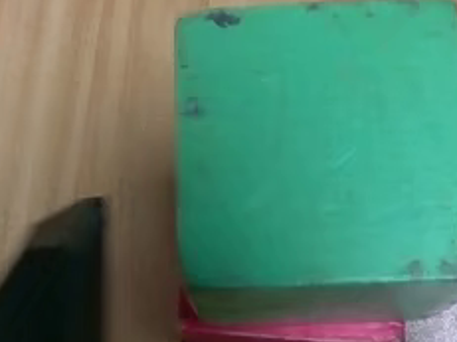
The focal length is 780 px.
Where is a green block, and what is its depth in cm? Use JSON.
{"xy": [331, 200], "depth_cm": 10.4}
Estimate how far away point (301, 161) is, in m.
0.107
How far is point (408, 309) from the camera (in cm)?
11.4
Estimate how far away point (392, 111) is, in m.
0.109
